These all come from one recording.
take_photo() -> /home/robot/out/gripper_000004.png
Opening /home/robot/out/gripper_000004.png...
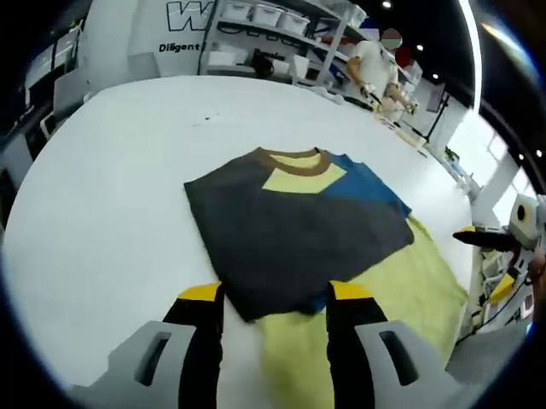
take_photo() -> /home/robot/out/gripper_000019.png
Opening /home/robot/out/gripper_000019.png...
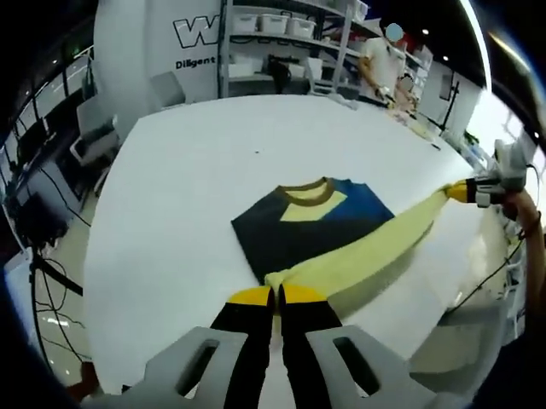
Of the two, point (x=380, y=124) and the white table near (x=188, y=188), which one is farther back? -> point (x=380, y=124)
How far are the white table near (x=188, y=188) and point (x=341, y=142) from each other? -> 510 millimetres
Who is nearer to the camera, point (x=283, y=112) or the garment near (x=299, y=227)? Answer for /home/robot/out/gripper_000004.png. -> the garment near (x=299, y=227)
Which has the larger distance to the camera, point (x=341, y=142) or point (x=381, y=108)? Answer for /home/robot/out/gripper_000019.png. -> point (x=381, y=108)
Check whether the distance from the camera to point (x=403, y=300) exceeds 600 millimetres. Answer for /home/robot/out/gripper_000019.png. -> no
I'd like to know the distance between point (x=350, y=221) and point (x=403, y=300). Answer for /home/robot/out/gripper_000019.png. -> 197 millimetres
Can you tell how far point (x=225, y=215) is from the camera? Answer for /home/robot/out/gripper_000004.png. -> 170 millimetres
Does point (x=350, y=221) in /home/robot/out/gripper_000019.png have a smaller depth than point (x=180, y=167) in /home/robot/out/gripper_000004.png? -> no
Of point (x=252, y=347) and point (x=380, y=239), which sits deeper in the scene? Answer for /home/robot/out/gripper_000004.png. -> point (x=380, y=239)
